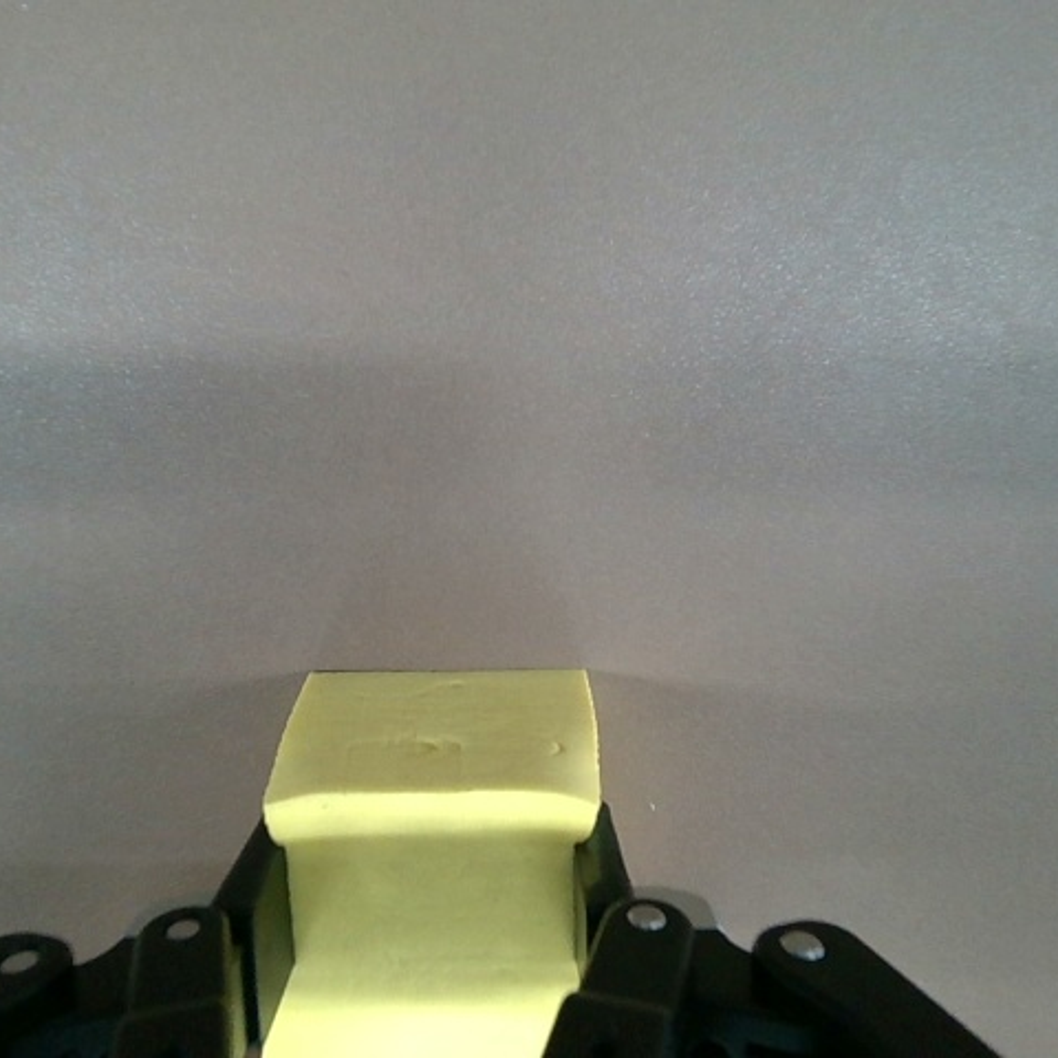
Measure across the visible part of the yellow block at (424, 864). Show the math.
Real span ≈ 4.5 cm
Edge pixels: (289, 864), (571, 864)
Span in pixels = 571 - 289 = 282 px
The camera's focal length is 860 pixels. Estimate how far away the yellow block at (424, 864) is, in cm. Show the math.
Depth = focal length × real span / span in pixels = 860 × 4.5 / 282 = 13.7 cm
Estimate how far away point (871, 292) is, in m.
0.176
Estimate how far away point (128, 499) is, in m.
0.187
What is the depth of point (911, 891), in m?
0.204
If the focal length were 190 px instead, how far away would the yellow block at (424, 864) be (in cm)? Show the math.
Depth = focal length × real span / span in pixels = 190 × 4.5 / 282 = 3.0 cm
